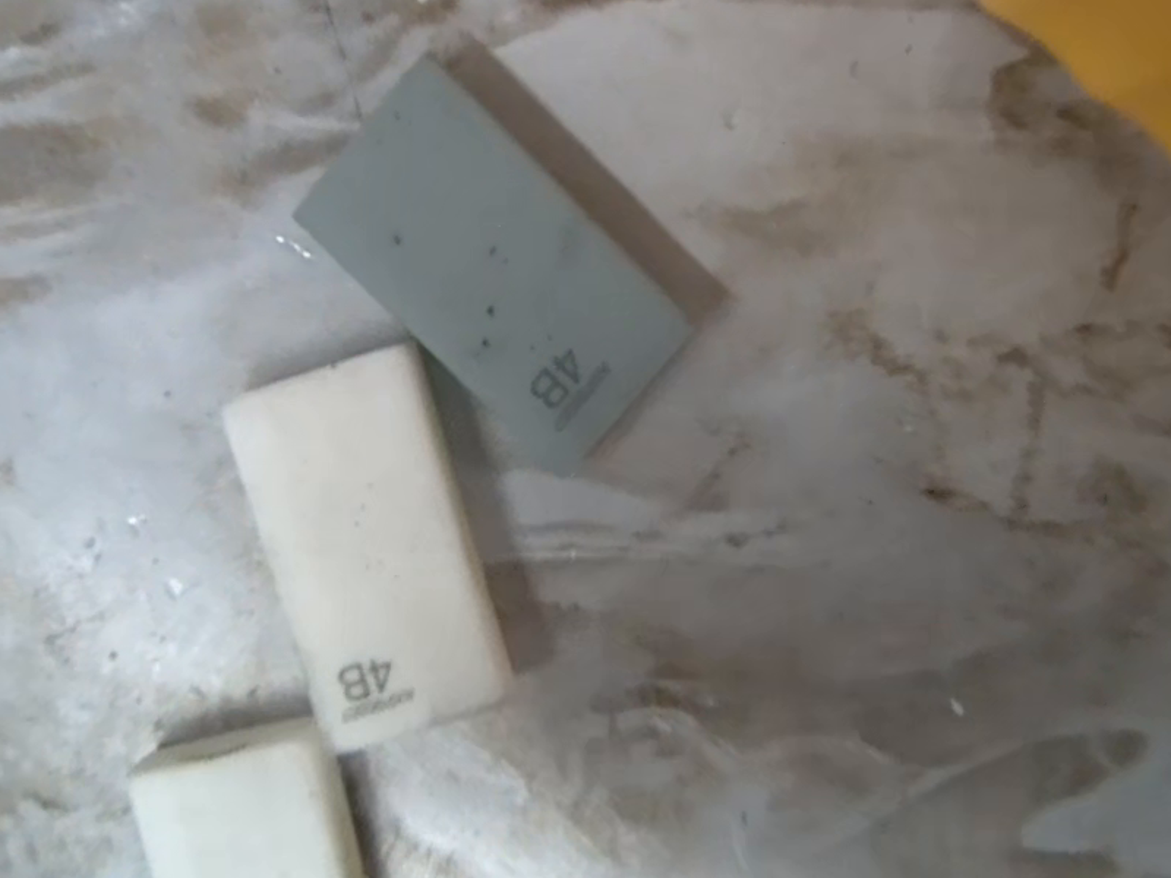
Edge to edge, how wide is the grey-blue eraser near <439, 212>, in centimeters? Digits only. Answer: 2.4
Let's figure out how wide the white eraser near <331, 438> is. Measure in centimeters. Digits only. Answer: 2.4
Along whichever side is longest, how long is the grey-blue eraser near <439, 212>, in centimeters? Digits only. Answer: 4.4
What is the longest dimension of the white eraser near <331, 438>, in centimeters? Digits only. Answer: 4.3
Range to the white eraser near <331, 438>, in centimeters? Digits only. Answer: 11.9
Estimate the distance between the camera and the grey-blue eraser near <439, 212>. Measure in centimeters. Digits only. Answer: 11.6
